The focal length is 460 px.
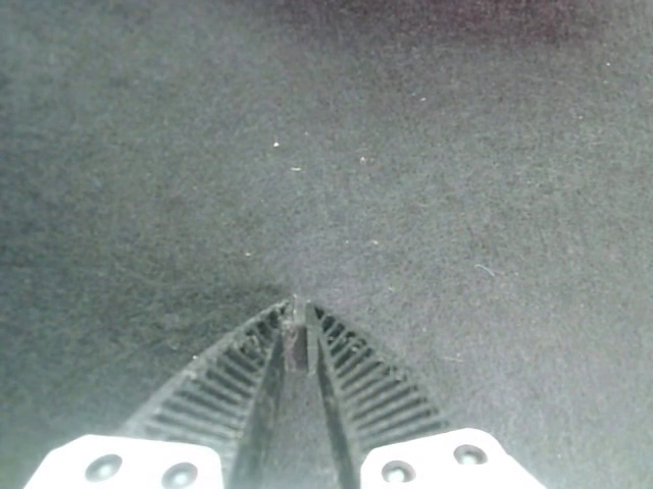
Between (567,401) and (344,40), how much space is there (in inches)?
5.54

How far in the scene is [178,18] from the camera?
0.469ft

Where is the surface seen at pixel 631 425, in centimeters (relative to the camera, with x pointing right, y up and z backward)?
(10.1, -6.3, -16.0)

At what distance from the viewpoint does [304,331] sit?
0.407ft

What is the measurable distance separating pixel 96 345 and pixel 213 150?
0.065m

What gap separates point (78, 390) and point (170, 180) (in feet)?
0.209

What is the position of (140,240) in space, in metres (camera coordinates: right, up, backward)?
(-0.059, 0.001, -0.135)

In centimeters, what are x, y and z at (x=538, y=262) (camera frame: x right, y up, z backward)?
(6.8, -0.6, -15.9)

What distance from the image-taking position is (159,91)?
140 millimetres

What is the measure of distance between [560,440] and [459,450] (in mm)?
93

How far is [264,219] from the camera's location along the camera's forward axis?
143 mm

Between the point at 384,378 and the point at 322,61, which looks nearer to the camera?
the point at 384,378

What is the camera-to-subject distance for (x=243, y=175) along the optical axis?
14.3 centimetres

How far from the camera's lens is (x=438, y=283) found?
0.487 ft

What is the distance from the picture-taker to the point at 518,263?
15.8cm

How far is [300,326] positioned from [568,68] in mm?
135

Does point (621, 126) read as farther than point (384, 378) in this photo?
Yes

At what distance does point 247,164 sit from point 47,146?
0.057 m

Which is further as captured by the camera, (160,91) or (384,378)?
(160,91)

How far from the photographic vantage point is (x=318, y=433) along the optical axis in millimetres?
137

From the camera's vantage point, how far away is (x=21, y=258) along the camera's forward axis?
12.6cm
